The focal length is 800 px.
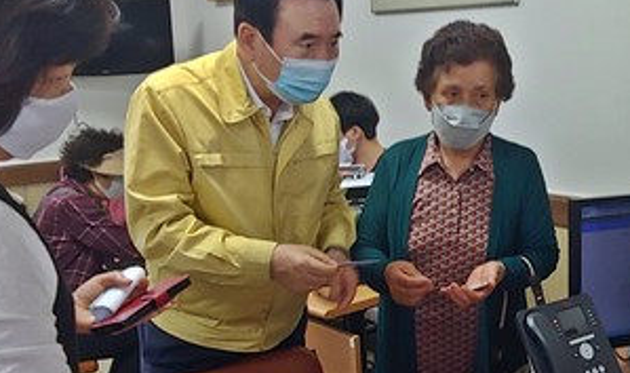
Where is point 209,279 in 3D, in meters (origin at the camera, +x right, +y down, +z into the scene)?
(-0.21, 0.19, 1.66)

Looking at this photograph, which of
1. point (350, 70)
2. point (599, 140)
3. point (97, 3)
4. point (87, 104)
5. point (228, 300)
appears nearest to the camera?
point (97, 3)

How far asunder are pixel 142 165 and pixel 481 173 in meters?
0.73

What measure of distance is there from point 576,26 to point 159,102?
1.51 m

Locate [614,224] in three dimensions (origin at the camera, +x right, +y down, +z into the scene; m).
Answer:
(0.63, 0.08, 1.61)

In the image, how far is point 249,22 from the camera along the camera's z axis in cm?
169

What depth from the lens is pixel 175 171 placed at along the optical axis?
5.36 ft

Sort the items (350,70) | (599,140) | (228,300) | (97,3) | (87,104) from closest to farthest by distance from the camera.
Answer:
(97,3), (228,300), (599,140), (350,70), (87,104)

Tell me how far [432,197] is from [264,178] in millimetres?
387

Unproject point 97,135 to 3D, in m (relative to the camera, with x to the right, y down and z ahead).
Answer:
(-0.73, -0.17, 2.85)

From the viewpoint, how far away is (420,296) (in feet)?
5.37

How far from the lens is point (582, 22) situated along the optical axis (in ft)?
8.28

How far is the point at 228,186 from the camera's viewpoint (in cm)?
167

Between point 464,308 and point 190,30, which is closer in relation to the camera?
point 464,308

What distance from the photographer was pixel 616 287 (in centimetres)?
163

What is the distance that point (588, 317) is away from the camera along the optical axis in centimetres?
147

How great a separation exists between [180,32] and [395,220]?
10.2ft

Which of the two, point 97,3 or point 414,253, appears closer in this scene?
point 97,3

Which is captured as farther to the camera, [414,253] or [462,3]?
[462,3]

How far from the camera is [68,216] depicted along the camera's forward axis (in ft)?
9.17

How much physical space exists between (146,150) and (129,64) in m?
2.95

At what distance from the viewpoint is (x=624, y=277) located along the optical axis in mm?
1629

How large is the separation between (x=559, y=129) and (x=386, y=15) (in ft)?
3.23
